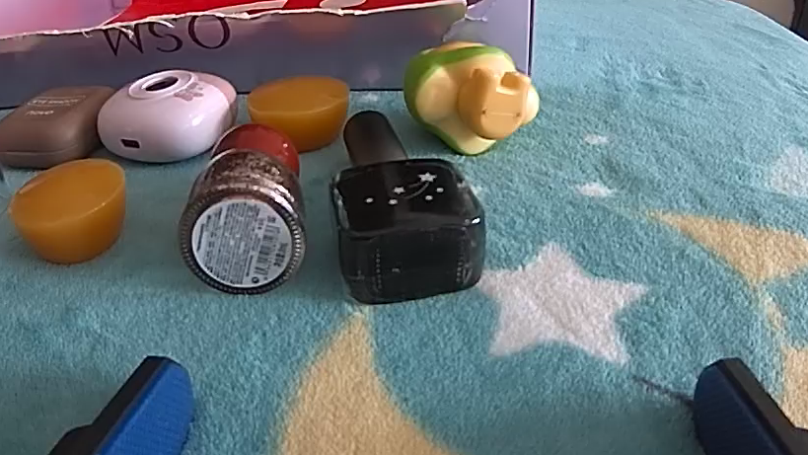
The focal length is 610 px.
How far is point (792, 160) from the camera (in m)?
0.20
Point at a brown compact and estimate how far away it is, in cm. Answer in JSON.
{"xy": [48, 129], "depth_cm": 18.9}
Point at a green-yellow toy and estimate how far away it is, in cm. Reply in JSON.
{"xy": [466, 94], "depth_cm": 18.9}
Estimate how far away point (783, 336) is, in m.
0.12
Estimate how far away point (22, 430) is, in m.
0.10
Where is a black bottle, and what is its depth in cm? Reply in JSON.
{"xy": [410, 223], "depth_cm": 13.2}
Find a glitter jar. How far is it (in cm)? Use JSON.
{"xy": [241, 227], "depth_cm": 13.3}
